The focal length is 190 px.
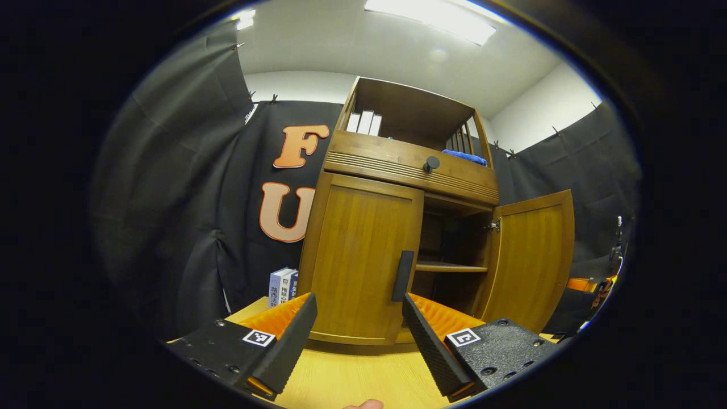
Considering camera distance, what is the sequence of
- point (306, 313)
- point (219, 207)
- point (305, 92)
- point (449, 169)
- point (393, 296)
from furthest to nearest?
1. point (305, 92)
2. point (219, 207)
3. point (449, 169)
4. point (393, 296)
5. point (306, 313)

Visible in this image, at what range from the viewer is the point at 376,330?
385 mm

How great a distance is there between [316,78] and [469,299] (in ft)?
7.528

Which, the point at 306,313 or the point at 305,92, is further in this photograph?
the point at 305,92

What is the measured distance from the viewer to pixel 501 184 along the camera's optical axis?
973 millimetres

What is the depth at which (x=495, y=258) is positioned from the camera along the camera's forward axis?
433mm

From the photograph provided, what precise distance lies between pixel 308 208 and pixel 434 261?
0.693m

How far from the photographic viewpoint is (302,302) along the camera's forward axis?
123 millimetres

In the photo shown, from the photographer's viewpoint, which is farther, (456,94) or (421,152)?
(456,94)

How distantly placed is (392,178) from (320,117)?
2.568ft

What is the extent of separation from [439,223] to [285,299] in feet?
2.495

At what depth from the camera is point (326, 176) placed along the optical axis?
449mm

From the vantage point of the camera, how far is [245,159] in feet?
2.734

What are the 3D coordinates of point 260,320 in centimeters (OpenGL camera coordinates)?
(-6.6, -8.4, -8.2)

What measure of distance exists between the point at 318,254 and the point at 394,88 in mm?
840

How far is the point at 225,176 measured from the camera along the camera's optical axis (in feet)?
2.539

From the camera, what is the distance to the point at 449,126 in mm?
819

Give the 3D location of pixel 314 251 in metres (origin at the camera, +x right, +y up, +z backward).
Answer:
(-0.113, -0.120, -0.408)

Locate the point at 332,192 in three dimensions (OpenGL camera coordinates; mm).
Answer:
(-74, 41, -441)

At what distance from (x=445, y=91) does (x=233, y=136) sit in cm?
221.9

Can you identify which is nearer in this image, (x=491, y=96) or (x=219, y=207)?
(x=219, y=207)

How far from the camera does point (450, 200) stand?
0.487 metres

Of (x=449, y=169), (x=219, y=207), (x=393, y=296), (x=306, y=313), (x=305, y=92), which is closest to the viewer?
(x=306, y=313)
